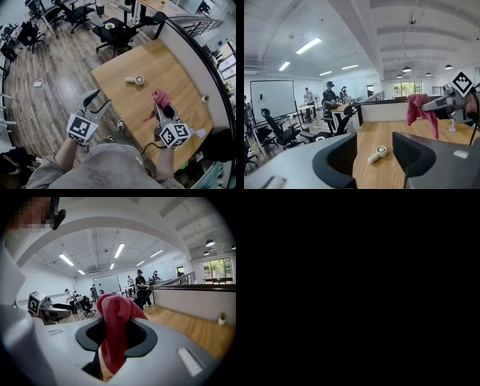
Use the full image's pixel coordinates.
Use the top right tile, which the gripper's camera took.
By my estimate, the fan located at (377, 154) is 0.38 metres from the camera.
The camera sees point (428, 63) at a depth of 4.73 metres.
Along the camera's viewing axis, point (439, 48) is 2.95 metres out.
Along the viewing axis, point (350, 69) lies beyond point (355, 48) by 1.91 metres.
Of point (392, 106) and point (433, 74), the more remote from the camera is point (433, 74).
From where the picture was taken, point (412, 86) is about 5.64 metres away.
